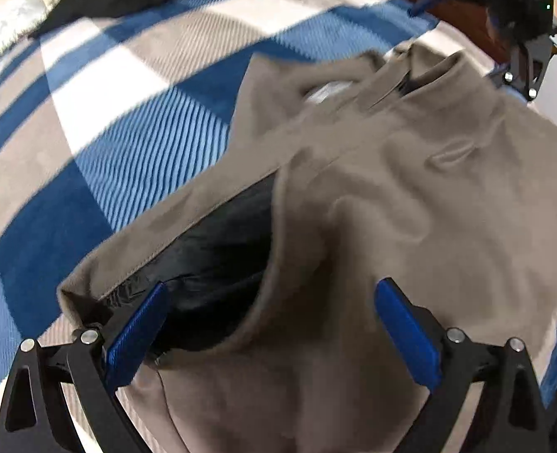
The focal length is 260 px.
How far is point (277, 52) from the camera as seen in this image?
0.277 metres

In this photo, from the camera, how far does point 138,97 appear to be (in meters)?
0.241

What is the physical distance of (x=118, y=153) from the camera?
0.216 meters

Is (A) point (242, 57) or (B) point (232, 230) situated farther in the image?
(A) point (242, 57)

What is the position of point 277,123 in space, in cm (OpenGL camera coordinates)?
(-0.1, 9.3, -21.7)

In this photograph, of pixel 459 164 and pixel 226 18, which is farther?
pixel 226 18

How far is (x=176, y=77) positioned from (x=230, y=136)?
0.426 ft

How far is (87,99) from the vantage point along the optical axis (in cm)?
24.2

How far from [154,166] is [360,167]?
183 millimetres

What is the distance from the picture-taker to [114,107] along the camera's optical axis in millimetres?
236

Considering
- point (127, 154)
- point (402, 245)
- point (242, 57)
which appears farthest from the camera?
point (242, 57)

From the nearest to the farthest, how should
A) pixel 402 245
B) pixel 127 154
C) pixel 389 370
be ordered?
pixel 389 370, pixel 402 245, pixel 127 154

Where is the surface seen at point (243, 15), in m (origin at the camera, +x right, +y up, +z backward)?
(-0.056, 0.344, -0.308)

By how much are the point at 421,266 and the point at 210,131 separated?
0.220 m

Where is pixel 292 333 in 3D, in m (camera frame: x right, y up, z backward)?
(0.009, -0.071, -0.158)

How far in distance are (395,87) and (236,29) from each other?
0.248 meters

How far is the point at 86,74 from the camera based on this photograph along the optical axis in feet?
0.855

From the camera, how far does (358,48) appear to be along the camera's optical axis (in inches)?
11.63

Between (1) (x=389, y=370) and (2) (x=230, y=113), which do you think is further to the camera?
(2) (x=230, y=113)

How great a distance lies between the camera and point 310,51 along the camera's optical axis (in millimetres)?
285

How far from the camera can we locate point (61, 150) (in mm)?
215

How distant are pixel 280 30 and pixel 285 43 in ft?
0.130

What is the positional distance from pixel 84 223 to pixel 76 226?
0.038 ft
